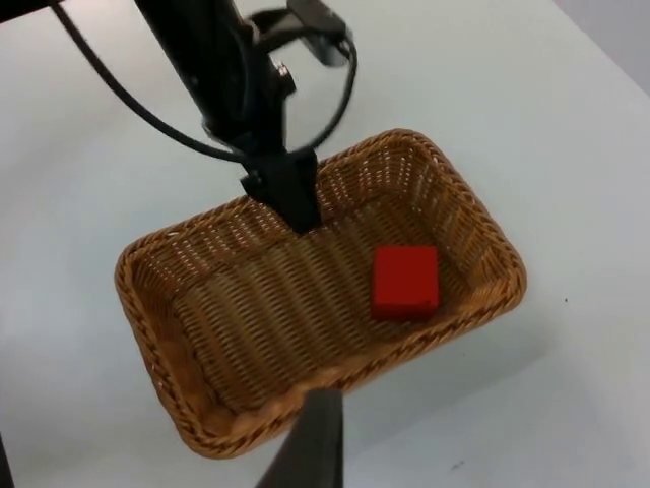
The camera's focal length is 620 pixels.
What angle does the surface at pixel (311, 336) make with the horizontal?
1 degree
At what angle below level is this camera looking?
61 degrees
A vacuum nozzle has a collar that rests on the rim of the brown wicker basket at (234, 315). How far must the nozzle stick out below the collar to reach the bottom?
2.1 inches
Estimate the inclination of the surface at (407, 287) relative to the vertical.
88 degrees
